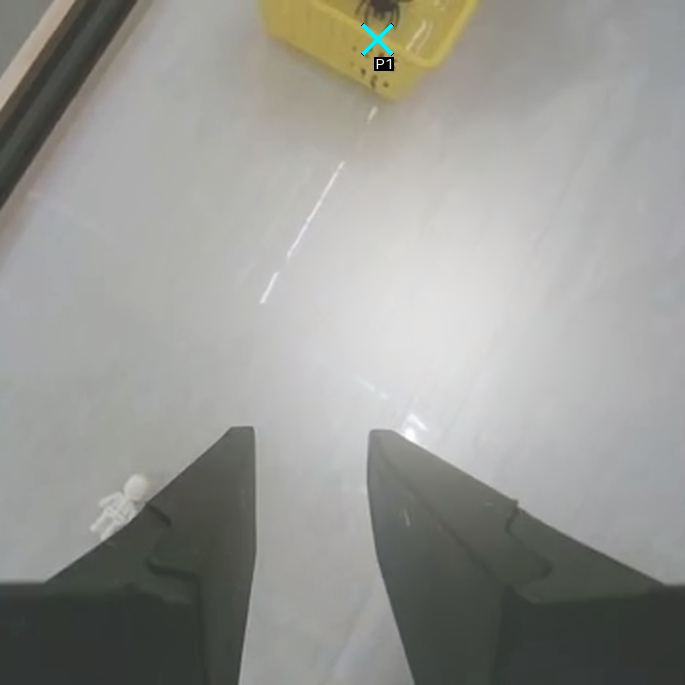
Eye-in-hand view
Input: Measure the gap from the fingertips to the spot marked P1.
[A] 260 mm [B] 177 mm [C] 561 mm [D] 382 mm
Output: [A] 260 mm
